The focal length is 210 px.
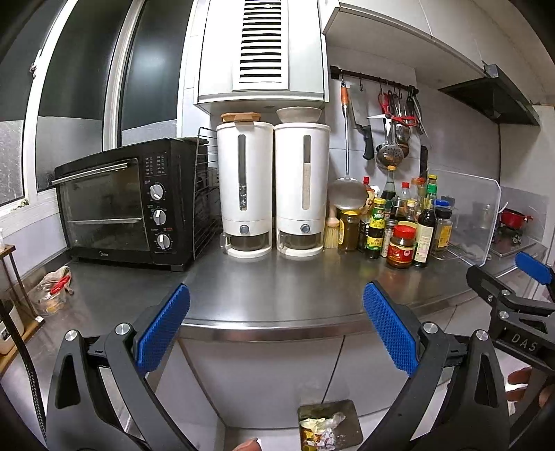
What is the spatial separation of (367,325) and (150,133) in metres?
1.09

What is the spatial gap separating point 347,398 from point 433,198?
708mm

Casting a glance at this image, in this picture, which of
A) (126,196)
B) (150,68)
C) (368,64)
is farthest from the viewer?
(150,68)

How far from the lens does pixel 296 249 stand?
2.179 ft

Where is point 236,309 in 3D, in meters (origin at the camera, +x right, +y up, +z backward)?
(-0.085, -0.174, -0.405)

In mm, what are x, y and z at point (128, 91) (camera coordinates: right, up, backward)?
(-758, 673, -731)

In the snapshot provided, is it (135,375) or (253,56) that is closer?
(135,375)

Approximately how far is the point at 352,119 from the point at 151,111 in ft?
2.92

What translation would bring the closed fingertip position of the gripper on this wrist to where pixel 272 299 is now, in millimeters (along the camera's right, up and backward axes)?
(-12, -129, -314)

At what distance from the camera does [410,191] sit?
0.69 meters

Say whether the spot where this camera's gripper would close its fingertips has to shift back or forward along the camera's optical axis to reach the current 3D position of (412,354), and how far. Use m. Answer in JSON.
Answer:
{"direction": "back", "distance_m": 0.073}

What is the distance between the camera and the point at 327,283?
503 millimetres

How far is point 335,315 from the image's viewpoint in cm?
38.4

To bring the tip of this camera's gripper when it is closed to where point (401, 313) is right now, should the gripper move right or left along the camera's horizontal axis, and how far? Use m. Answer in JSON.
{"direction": "right", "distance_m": 0.056}

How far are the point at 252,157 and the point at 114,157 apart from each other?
38.6 centimetres

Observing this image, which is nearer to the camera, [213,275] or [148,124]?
[213,275]

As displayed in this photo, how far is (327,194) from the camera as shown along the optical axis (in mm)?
654

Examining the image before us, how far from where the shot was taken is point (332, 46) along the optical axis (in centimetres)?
60.1

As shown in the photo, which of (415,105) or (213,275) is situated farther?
(415,105)

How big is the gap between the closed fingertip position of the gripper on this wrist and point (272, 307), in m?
0.32

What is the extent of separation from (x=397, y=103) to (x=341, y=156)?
0.34 m

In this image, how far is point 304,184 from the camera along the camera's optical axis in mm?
579

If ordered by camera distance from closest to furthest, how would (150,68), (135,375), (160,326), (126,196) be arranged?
(135,375) < (160,326) < (126,196) < (150,68)

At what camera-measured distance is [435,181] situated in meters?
0.63

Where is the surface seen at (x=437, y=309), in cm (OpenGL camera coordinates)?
(39.1, -20.9, -38.2)

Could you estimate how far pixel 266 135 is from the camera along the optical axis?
1.821ft

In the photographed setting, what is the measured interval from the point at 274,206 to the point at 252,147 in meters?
0.22
